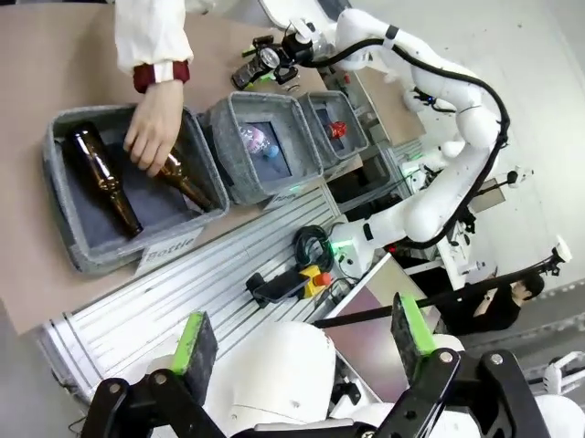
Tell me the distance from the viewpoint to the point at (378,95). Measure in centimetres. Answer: Approximately 201.0 cm
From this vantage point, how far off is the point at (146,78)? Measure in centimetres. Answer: Approximately 42.9 cm
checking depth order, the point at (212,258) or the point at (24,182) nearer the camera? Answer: The point at (24,182)
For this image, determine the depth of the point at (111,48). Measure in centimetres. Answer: Approximately 54.4 cm
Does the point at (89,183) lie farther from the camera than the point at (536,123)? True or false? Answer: False
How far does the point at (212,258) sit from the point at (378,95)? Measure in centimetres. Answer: Approximately 172.3 cm
